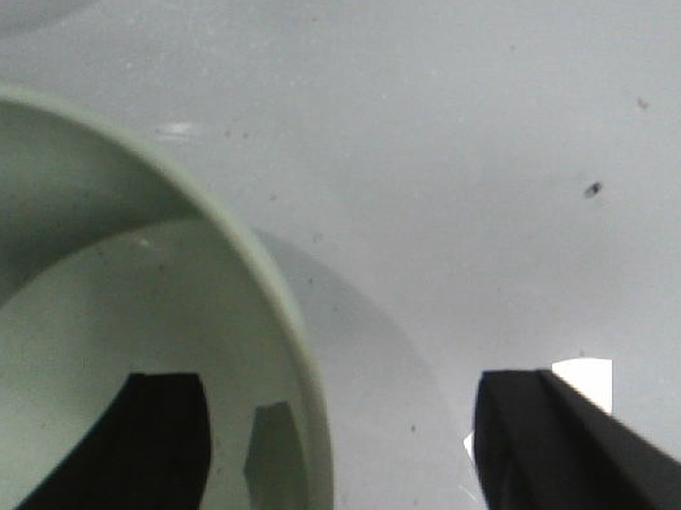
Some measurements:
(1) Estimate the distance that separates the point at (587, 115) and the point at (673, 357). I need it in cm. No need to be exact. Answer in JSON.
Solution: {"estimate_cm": 6}
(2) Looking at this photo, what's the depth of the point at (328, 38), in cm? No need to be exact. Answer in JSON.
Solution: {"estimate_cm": 16}
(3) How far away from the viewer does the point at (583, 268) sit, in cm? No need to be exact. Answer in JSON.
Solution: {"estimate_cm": 16}
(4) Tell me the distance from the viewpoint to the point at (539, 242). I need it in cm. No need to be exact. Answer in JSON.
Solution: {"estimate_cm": 16}
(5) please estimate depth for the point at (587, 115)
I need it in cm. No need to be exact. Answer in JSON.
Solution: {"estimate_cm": 16}
